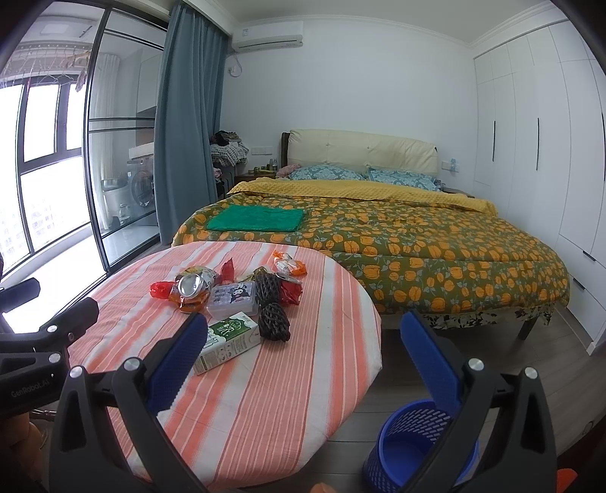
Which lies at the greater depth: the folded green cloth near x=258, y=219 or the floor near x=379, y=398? folded green cloth
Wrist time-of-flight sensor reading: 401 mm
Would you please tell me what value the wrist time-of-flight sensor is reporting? 401 mm.
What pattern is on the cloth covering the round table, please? Pink and white stripes.
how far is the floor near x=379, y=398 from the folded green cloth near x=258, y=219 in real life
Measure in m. 0.83
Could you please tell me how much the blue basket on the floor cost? I'm sorry, but I can't tell the basket's price from the photo.
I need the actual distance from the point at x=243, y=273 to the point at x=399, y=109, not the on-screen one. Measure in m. 2.59
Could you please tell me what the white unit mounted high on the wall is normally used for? It is an air conditioner, normally used to cool or heat the air in a room.
